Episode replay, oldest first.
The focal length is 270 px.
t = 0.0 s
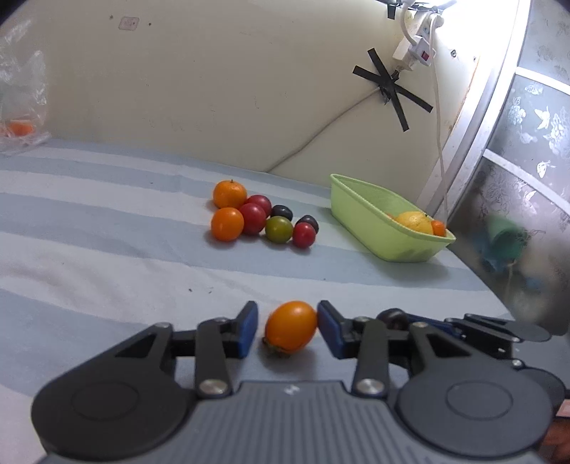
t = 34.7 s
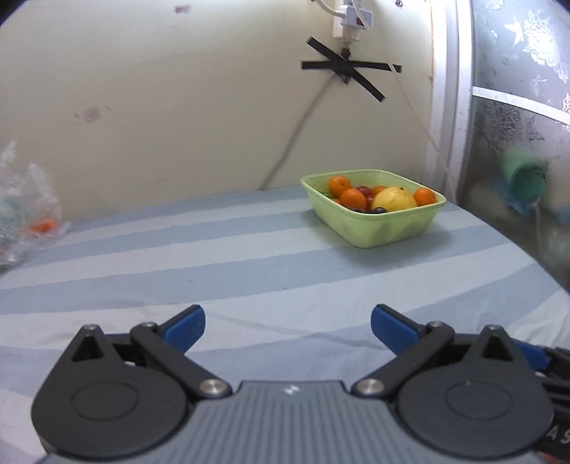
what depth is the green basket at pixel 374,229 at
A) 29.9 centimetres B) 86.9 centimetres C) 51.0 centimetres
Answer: A) 29.9 centimetres
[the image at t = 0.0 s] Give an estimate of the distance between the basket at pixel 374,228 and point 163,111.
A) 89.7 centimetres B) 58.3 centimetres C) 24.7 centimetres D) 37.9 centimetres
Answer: D) 37.9 centimetres
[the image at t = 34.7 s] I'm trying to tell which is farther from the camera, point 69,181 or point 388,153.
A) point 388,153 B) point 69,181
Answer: A) point 388,153
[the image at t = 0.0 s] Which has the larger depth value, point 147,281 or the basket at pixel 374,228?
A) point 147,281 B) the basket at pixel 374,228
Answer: B) the basket at pixel 374,228
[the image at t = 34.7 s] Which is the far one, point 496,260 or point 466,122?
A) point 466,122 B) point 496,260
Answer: A) point 466,122
